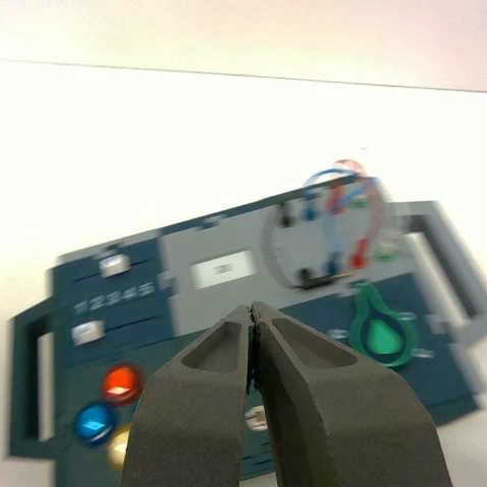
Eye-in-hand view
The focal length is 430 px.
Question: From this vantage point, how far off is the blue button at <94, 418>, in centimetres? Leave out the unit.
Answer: 32.4

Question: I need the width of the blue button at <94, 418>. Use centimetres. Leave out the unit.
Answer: 2.9

